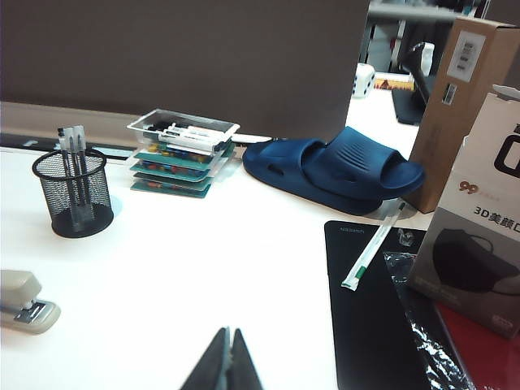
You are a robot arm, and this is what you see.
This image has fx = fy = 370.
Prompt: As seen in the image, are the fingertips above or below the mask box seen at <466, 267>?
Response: below

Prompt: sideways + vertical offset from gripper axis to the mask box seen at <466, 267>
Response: right by 23 cm / down by 20 cm

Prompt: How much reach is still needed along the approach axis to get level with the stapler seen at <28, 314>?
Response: roughly 20 cm

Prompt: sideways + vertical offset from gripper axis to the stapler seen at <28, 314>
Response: left by 25 cm / down by 23 cm

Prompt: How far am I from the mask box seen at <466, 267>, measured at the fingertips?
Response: roughly 39 cm

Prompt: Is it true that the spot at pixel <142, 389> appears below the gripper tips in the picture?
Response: yes

